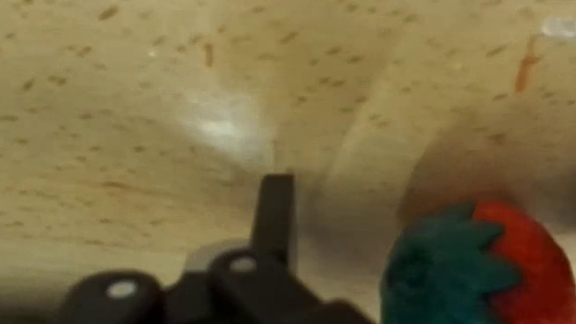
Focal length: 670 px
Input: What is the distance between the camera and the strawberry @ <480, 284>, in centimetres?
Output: 12.5 centimetres.
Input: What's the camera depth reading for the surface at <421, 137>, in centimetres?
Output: 14.8 centimetres.
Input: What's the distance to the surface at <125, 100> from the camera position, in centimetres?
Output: 15.2 centimetres.
